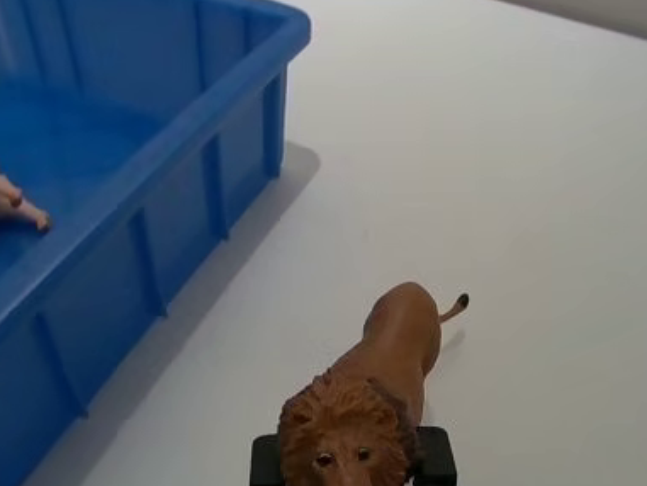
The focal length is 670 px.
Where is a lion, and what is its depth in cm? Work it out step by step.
Location: (377, 401)
Edges: (294, 394), (414, 434)
Size in the image = √((414 − 294)² + (434 − 394)²) = 126 px
Actual size ≈ 3.0 cm
Depth = focal length × actual size / size in the image = 670 × 3.0 / 126 = 16.0 cm
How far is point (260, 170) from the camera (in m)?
0.29
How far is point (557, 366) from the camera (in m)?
0.25
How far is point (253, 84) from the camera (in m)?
0.24
